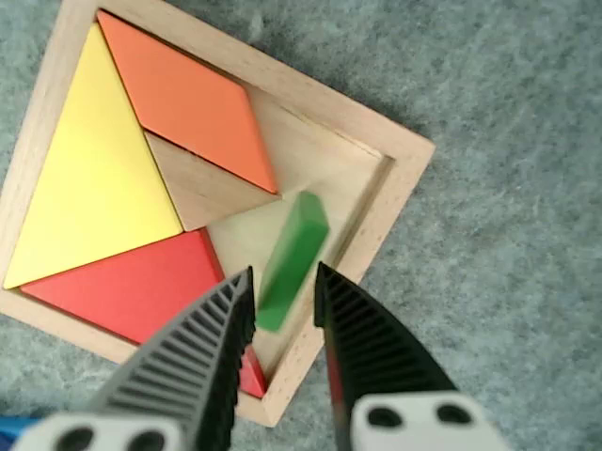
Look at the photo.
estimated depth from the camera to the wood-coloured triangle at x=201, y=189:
14.2 cm.
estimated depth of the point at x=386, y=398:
7.6 cm.
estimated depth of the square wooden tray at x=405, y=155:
14.0 cm.
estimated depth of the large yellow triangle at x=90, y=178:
14.4 cm.
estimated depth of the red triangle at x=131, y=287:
15.8 cm.
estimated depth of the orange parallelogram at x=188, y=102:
13.4 cm.
